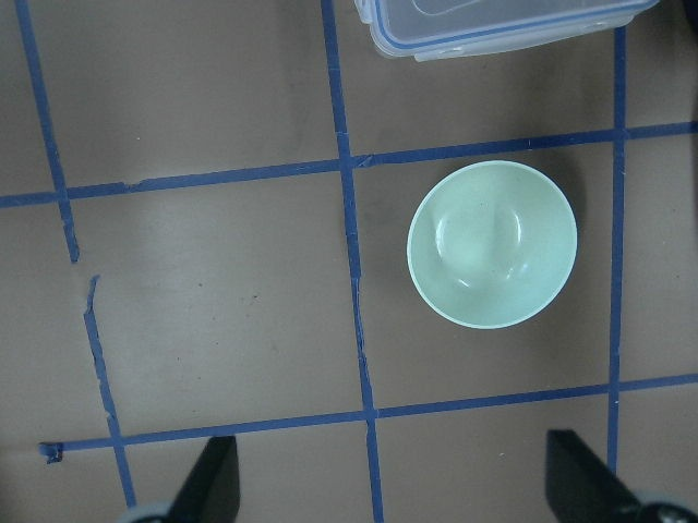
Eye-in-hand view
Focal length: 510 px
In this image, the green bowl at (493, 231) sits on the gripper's right.
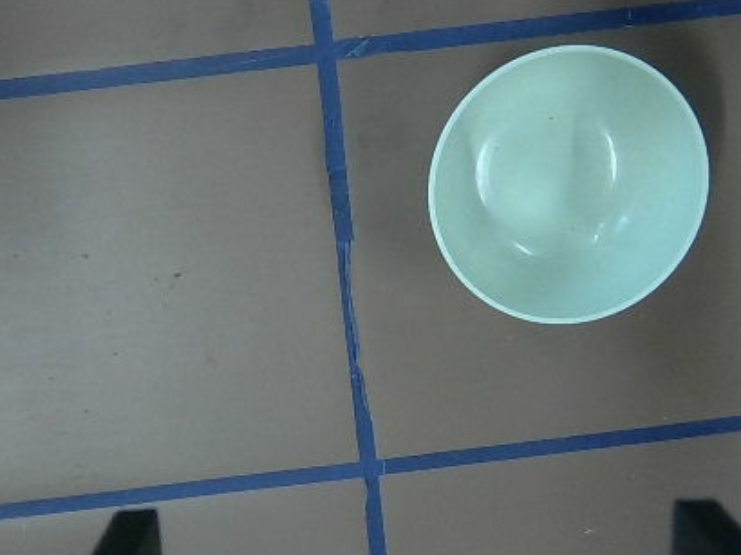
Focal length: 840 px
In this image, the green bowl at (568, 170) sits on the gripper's right.
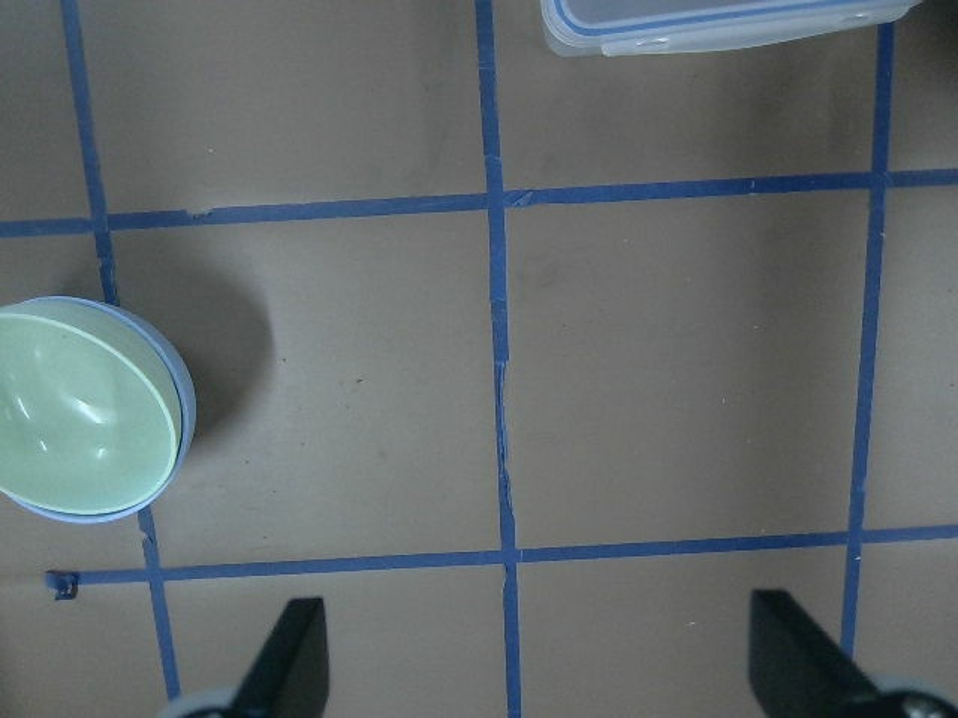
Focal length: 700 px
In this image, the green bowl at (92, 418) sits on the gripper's left.
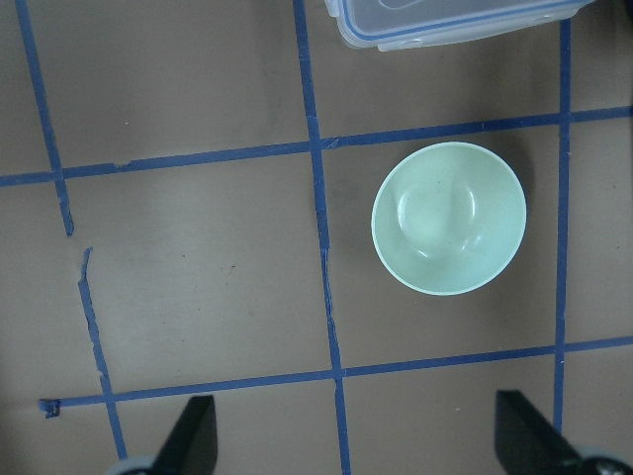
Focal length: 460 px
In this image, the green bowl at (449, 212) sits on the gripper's right.
